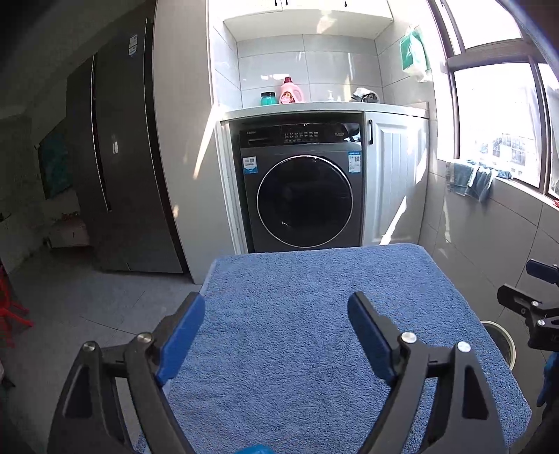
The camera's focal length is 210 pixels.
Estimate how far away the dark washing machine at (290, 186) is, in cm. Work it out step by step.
Actual span: about 60.4 cm
Edges: (244, 190), (363, 182)
Apparent span = sqrt((363 - 244)^2 + (190 - 182)^2) = 119 px
Depth = focal length * actual span / apparent span = 210 * 60.4 / 119 = 106.6 cm
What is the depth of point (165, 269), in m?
1.31
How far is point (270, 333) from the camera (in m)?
0.35
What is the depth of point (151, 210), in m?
1.12
